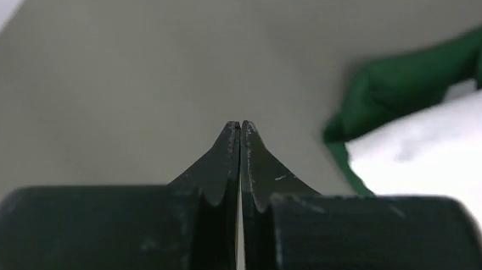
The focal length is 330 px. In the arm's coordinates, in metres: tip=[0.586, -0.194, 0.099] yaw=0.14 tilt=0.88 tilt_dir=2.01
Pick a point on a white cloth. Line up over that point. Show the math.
White cloth: pixel (444, 150)
Where the gripper would land: (278, 111)
Error right in the picture ≈ 0.093 m
Error up in the picture ≈ -0.016 m
Picture right, in the arm's axes = (cos(yaw), sin(yaw)) = (cos(0.14), sin(0.14)) = (0.990, 0.140)
Picture up, in the arm's axes = (-sin(yaw), cos(yaw)) = (-0.140, 0.990)
Move = error right * picture right + error up * picture up = 0.093 * (0.990, 0.140) + (-0.016) * (-0.140, 0.990) = (0.094, -0.003) m
Goal = tip + move = (0.586, -0.194) + (0.094, -0.003) = (0.680, -0.197) m
Length of the move = sqrt(0.094^2 + (-0.003)^2) = 0.094 m
Lined up before the move (within 0.02 m)? 0.094 >= 0.02, so no
